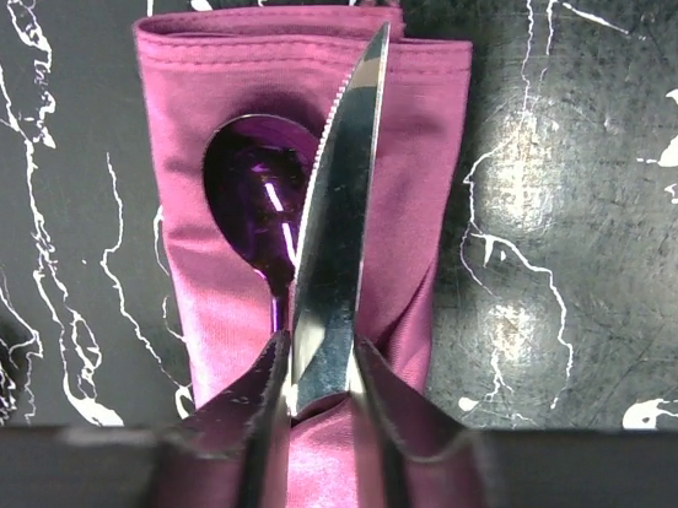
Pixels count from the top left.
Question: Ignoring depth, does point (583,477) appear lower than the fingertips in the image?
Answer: Yes.

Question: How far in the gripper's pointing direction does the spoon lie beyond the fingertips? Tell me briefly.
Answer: Something like 0.026 m.

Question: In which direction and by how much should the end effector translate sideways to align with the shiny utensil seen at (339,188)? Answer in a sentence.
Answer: It comes to 0.004 m to the right.

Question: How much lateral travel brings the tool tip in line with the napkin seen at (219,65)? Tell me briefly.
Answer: For the napkin seen at (219,65): 0.027 m to the left.

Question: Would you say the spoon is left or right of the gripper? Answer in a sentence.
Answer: That's left.

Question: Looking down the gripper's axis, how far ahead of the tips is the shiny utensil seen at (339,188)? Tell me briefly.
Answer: 0.009 m.

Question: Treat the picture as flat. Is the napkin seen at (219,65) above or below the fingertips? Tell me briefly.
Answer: In the picture, the napkin seen at (219,65) is above the fingertips.

